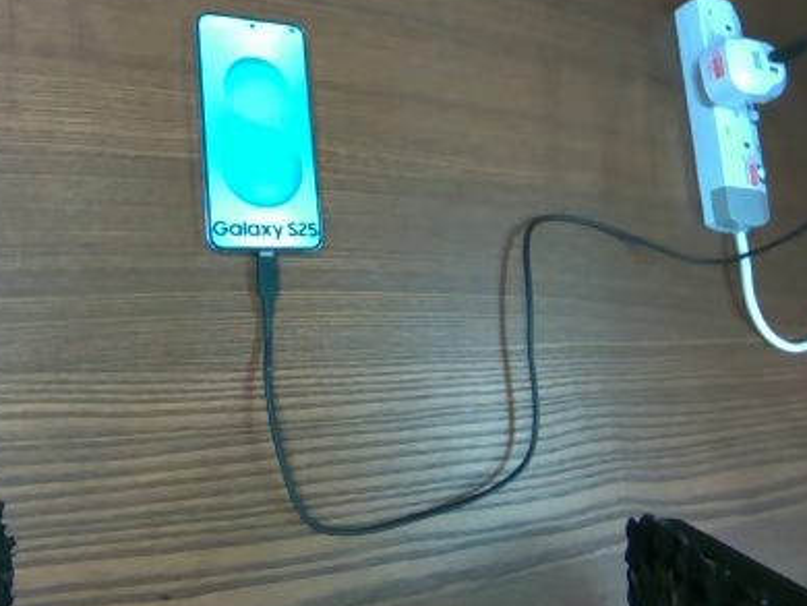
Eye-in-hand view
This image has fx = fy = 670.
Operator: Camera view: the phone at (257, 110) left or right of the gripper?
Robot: left
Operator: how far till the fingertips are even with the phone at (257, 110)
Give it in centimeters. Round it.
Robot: 34 centimeters
